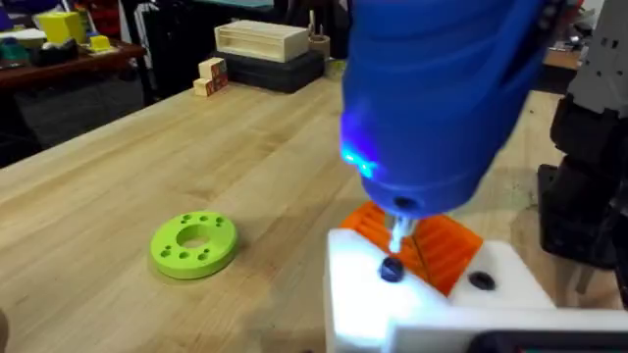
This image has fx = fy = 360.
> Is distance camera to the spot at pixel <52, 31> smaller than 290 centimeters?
yes
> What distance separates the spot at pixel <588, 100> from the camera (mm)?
357 millimeters
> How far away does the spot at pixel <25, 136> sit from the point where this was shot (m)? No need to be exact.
1.31 meters
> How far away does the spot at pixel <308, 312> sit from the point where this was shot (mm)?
328 millimeters
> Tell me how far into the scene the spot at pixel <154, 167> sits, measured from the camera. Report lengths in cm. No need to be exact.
53 centimeters
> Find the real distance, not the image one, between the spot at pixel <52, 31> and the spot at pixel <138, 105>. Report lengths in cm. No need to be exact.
150 centimeters
